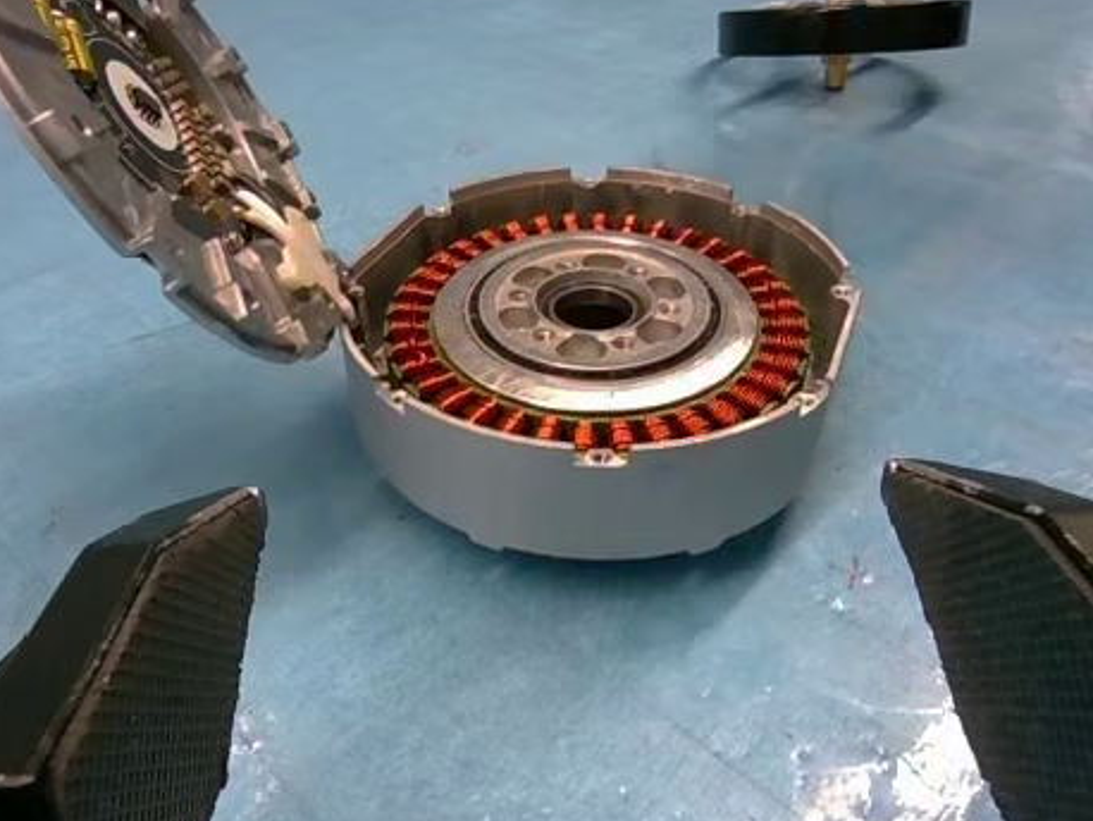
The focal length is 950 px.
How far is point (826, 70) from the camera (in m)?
0.320
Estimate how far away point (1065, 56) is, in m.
0.337
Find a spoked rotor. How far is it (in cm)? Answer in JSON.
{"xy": [846, 25], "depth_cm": 30.3}
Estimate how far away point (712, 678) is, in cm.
14.5
